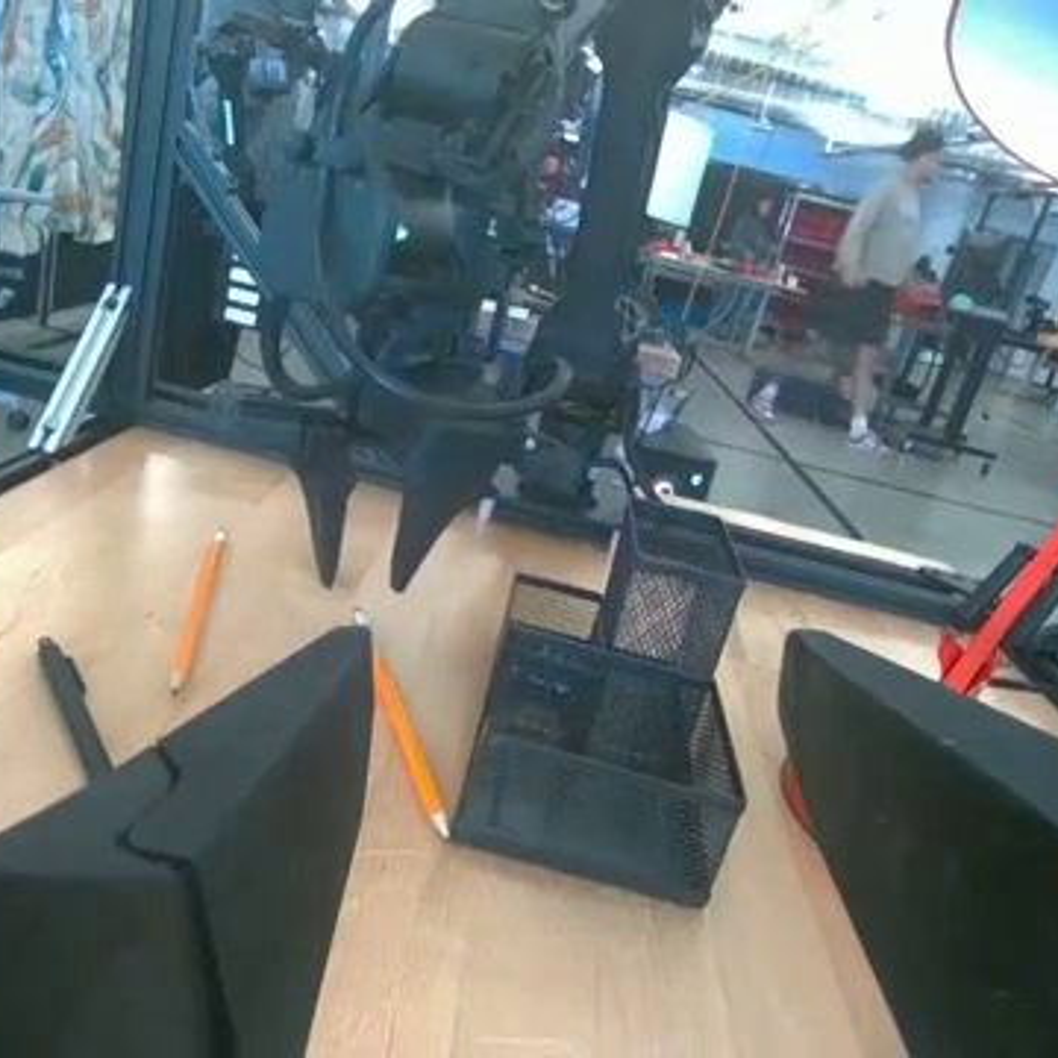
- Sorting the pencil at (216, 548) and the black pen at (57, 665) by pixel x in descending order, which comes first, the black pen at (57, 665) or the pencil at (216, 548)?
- The pencil.
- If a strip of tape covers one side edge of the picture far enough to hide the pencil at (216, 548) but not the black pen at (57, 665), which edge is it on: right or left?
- Right.
